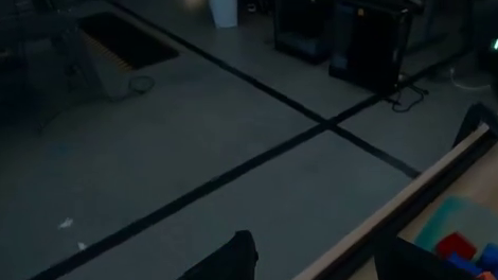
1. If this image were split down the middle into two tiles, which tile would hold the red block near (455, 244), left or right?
right
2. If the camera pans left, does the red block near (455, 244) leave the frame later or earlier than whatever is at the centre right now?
earlier
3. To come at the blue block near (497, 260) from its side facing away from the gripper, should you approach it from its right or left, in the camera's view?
right
